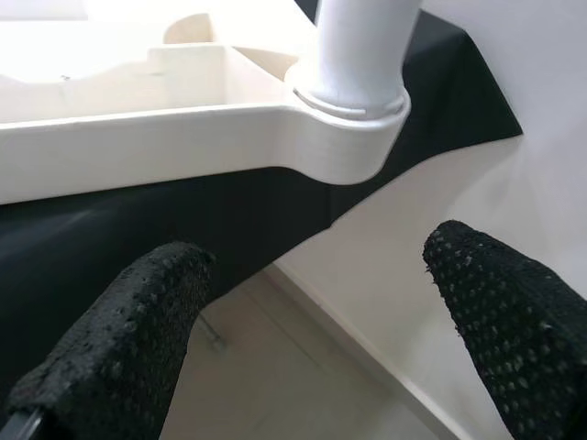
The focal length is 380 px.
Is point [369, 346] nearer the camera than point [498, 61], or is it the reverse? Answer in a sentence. Checking point [369, 346] against point [498, 61], the one with less depth is point [498, 61].
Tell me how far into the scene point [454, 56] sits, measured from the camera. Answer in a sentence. The estimated depth of point [454, 56] from the camera is 30.2 cm.
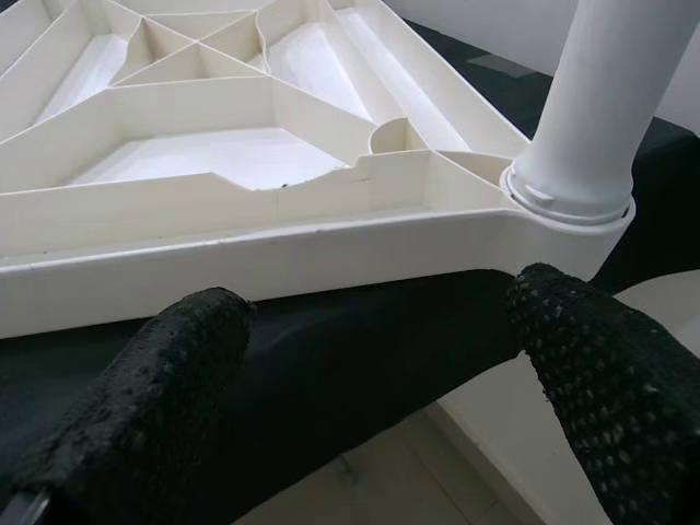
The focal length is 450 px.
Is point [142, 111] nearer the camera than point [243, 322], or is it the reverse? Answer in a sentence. Checking point [142, 111] against point [243, 322], the one with less depth is point [243, 322].
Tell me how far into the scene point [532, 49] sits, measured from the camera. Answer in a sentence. The estimated depth of point [532, 49] from the camera is 39.7 cm.
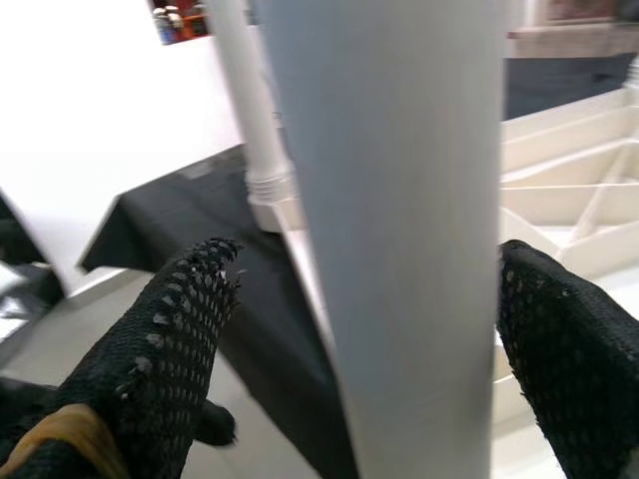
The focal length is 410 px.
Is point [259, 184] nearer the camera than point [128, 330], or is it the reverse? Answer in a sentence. Checking point [259, 184] against point [128, 330], the one with less depth is point [128, 330].
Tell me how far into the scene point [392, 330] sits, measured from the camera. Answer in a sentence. The estimated depth of point [392, 330] from the camera is 7.0 cm.
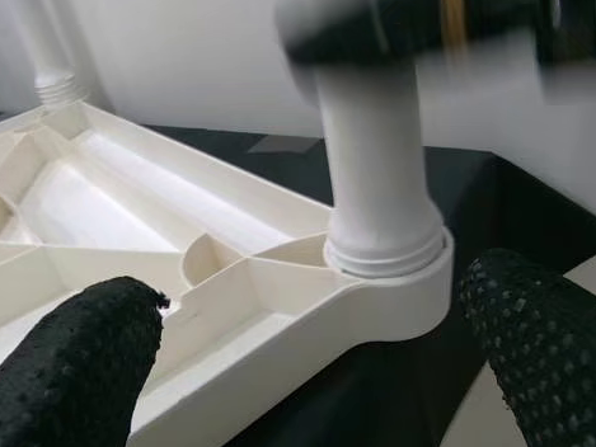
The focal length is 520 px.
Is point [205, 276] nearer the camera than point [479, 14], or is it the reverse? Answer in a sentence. Checking point [205, 276] against point [479, 14], the one with less depth is point [479, 14].
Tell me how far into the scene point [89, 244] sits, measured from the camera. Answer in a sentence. The estimated depth of point [89, 244] from the camera is 33.7 cm.
